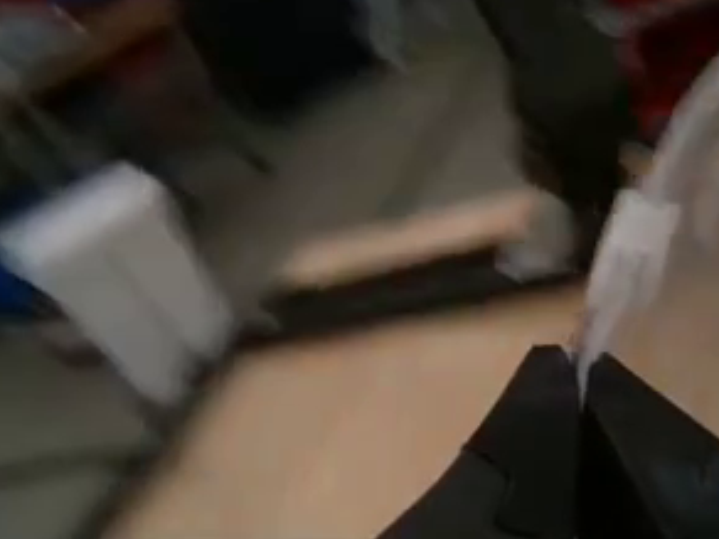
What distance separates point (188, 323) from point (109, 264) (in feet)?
1.036

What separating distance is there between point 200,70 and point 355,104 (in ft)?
3.101

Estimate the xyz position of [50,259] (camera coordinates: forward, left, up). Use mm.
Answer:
(2373, 836, 29)

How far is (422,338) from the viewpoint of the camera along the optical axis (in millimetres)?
630

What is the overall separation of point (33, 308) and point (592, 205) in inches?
139.37

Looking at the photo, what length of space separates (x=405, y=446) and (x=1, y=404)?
10.022 feet

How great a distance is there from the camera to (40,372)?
10.915 feet

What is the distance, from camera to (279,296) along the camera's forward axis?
78.9 cm

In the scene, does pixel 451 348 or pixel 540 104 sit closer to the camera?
pixel 540 104

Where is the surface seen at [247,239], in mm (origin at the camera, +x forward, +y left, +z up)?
(3518, 459, 126)

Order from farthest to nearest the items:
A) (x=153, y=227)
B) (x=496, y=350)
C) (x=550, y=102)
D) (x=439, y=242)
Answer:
(x=153, y=227) > (x=439, y=242) > (x=496, y=350) > (x=550, y=102)

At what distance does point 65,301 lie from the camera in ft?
8.060

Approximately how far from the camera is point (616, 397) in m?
0.084

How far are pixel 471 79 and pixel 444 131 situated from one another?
2.003 ft

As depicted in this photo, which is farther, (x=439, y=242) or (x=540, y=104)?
(x=439, y=242)

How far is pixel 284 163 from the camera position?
425.1 cm

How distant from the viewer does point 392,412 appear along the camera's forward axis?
1.864 ft

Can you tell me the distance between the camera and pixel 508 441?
0.075 m

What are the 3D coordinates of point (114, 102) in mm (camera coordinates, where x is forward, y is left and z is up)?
(3813, 1082, 757)

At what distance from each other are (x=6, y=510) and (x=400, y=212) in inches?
60.96

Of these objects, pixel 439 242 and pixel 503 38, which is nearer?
pixel 503 38

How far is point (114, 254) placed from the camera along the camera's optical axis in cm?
241.3

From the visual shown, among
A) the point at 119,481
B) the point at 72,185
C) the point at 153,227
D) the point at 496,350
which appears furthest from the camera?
the point at 72,185
